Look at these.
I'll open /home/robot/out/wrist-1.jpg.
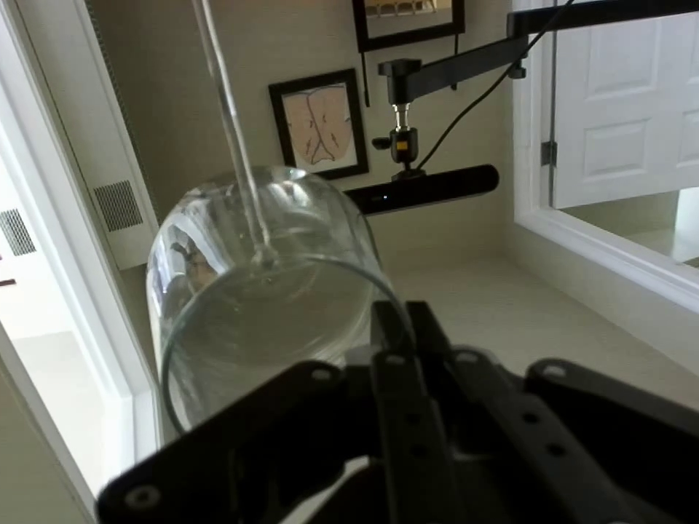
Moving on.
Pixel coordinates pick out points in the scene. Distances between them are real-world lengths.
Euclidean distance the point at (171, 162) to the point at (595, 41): 139 centimetres
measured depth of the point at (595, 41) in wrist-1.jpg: 162 centimetres
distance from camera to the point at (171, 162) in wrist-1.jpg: 185 centimetres
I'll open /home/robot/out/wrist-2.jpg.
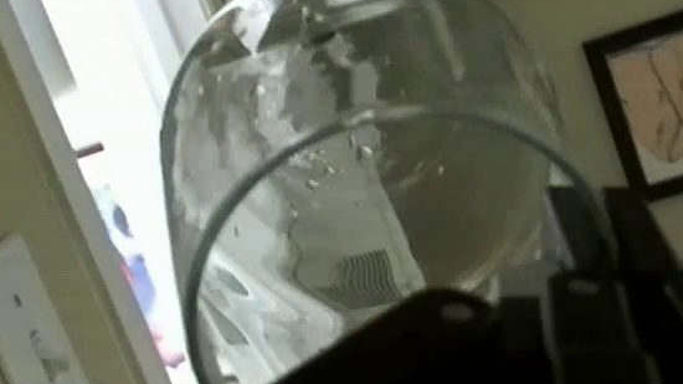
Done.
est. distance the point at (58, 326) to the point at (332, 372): 40 centimetres
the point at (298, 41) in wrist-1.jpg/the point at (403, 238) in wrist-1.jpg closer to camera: The point at (298, 41) in wrist-1.jpg
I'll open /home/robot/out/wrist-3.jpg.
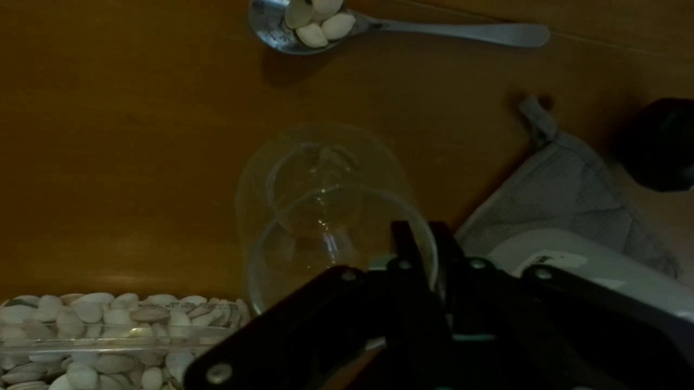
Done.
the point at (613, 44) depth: 25 centimetres
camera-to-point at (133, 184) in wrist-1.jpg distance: 141 centimetres
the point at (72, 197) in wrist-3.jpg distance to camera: 22 centimetres
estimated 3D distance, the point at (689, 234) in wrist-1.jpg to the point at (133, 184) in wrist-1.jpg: 178 centimetres
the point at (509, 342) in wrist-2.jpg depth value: 12 centimetres
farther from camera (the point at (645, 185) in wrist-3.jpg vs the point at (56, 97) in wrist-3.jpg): The point at (645, 185) in wrist-3.jpg
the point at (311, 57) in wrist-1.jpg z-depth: 177 centimetres
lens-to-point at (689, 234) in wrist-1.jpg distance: 188 centimetres
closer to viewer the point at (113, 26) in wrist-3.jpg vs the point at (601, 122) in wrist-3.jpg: The point at (113, 26) in wrist-3.jpg
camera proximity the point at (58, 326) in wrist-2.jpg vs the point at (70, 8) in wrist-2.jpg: The point at (58, 326) in wrist-2.jpg
